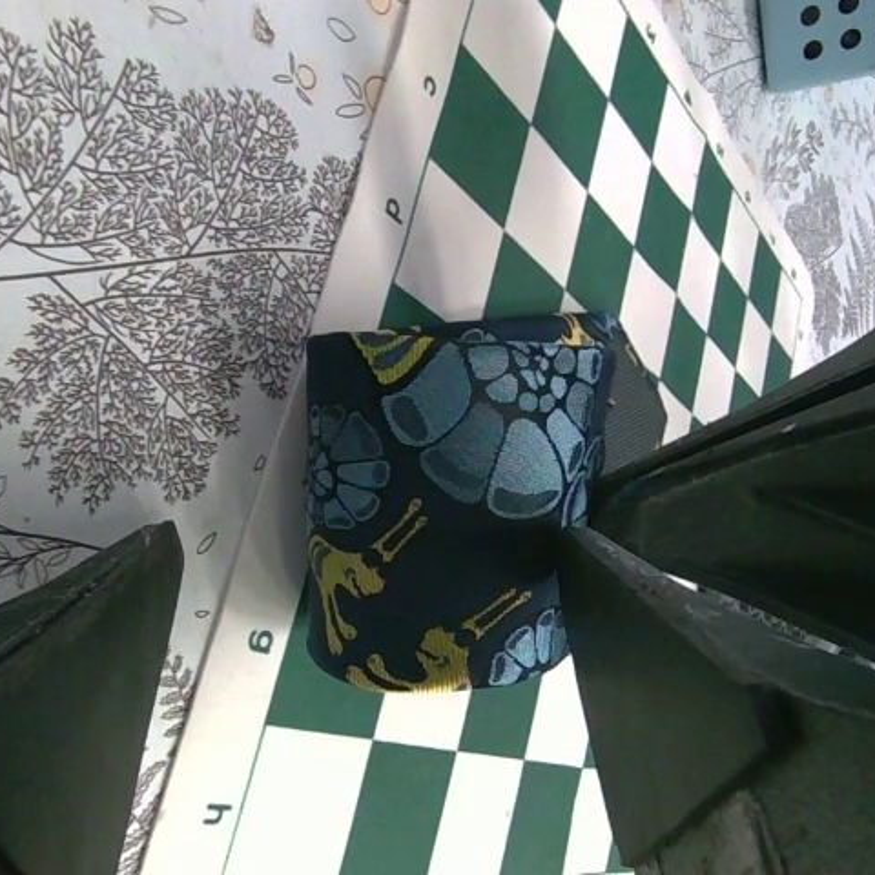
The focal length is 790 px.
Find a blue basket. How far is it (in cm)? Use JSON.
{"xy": [835, 41], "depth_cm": 35.3}
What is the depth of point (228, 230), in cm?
16.6
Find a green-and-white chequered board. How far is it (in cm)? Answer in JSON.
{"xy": [562, 195], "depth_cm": 25.5}
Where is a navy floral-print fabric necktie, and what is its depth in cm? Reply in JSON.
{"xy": [454, 409], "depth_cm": 14.0}
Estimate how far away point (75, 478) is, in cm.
14.4
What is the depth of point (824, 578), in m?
0.160
